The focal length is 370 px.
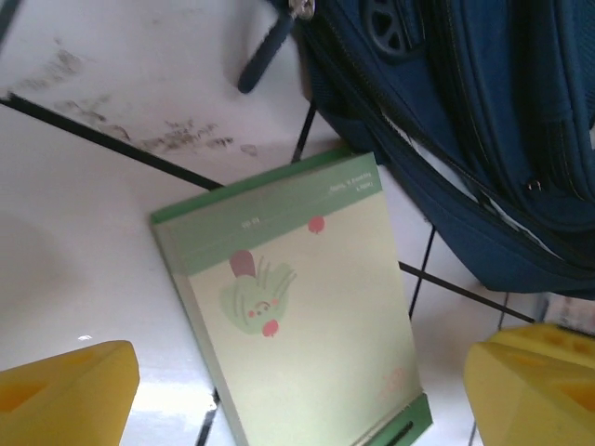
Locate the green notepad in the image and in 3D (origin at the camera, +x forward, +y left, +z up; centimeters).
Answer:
[297,316], at (13.9, -0.1, -3.4)

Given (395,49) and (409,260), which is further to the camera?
(409,260)

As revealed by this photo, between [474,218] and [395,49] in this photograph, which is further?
[474,218]

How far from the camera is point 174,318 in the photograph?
12.9 centimetres

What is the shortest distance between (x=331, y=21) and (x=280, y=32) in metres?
0.017

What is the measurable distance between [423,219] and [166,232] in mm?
140

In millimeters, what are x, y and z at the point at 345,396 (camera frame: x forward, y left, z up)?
(156, -21, -73)

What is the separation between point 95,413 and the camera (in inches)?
3.04

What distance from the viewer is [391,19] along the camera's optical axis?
0.126 meters

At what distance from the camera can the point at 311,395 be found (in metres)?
0.146

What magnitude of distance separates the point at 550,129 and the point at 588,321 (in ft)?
0.888

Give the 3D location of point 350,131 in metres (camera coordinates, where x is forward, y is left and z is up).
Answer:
(0.151, -0.023, 0.039)

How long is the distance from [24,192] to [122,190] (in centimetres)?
2.6

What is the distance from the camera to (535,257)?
17.9 cm

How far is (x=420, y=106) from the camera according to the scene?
6.17 inches

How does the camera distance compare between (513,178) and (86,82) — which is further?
(513,178)

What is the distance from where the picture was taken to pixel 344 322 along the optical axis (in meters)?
0.152

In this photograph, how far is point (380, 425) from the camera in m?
0.172
